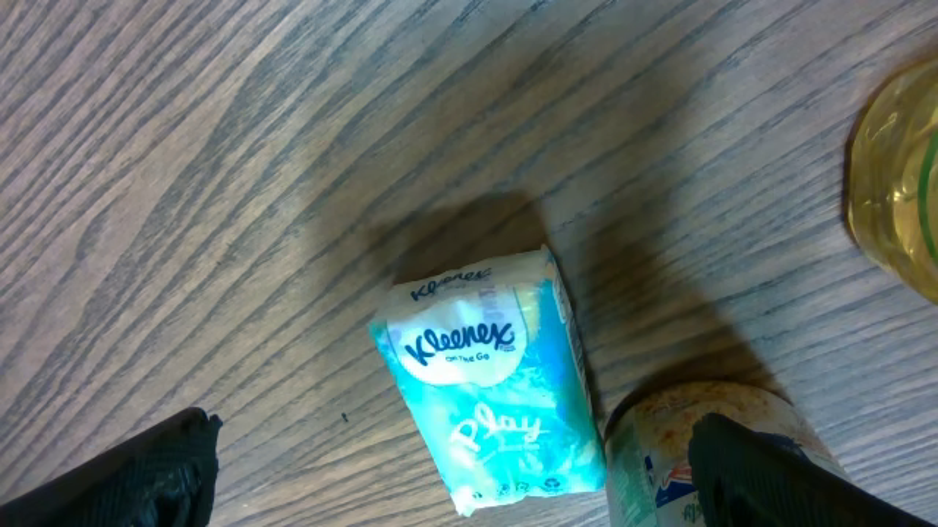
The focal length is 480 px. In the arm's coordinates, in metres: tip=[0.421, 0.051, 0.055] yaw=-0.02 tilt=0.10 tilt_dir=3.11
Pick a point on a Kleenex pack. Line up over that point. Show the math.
Kleenex pack: at (484, 382)
Spot straight below the gripper: (478, 341)
Gap right in the picture ≈ 0.002 m
Gap up in the picture ≈ -0.013 m
Picture right, in the arm's axes = (cos(yaw), sin(yaw)) = (cos(-0.02), sin(-0.02)) = (1.000, -0.020)
Picture up, in the arm's axes = (-sin(yaw), cos(yaw)) = (0.020, 1.000)
Move = gap right × picture right + gap up × picture up = 0.002 × (1.000, -0.020) + (-0.013) × (0.020, 1.000) = (0.002, -0.013) m
Goal = tip + move = (0.421, 0.051) + (0.002, -0.013) = (0.423, 0.038) m
Distance to move = √(0.002² + (-0.013)²) = 0.013 m
Lined up already (within 0.02 m)? 0.013 < 0.02, so yes
